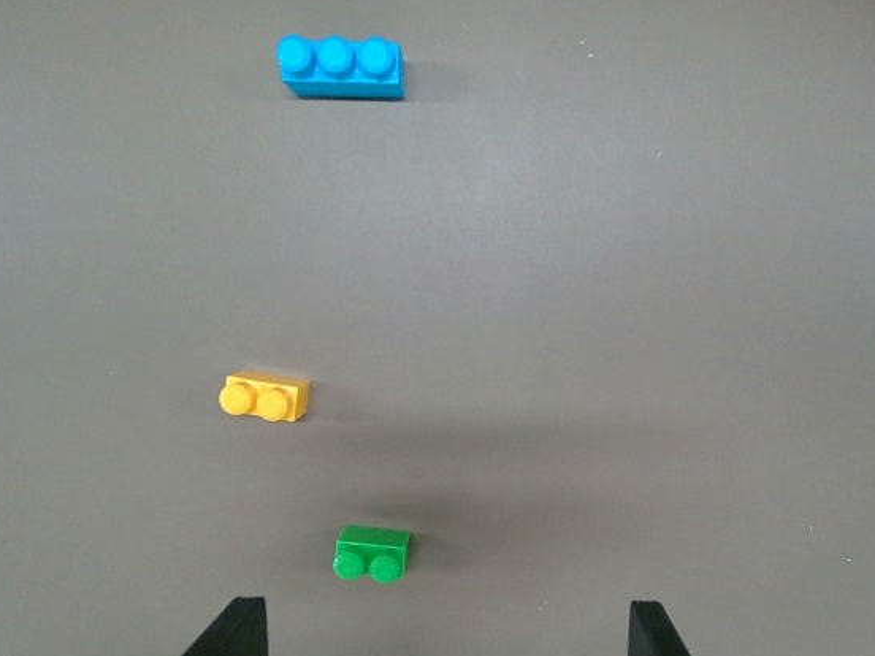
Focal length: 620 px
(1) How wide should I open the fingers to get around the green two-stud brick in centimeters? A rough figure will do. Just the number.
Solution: 6
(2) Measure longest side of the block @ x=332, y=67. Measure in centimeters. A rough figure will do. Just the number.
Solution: 9
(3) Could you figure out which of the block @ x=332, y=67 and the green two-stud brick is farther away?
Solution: green two-stud brick
